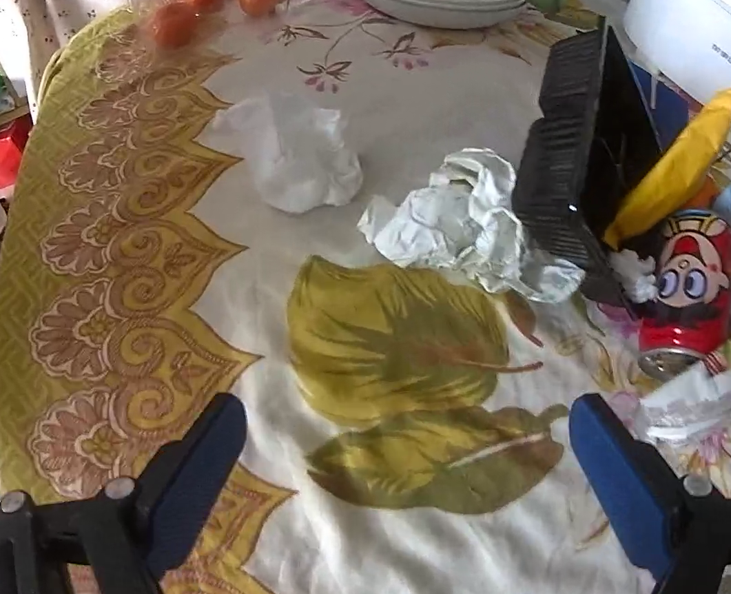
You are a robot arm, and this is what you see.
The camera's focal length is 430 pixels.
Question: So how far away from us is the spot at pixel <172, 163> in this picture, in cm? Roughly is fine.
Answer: 23 centimeters

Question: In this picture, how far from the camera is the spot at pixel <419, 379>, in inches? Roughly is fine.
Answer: 7 inches

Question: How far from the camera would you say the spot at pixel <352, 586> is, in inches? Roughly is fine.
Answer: 6 inches

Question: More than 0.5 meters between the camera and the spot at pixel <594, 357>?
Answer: no

